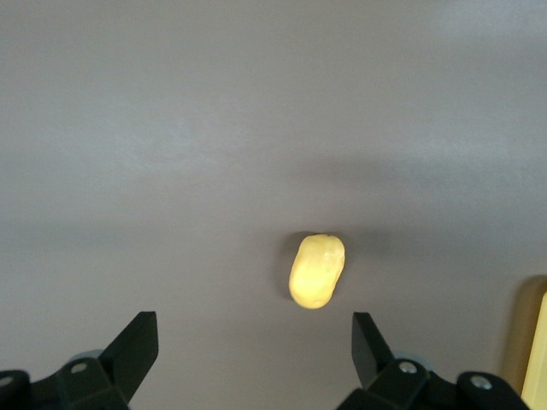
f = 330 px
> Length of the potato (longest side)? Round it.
I make the potato about 9 centimeters.
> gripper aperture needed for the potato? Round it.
About 6 centimeters, judging by the image.
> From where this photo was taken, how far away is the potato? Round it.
Depth: 37 centimeters.
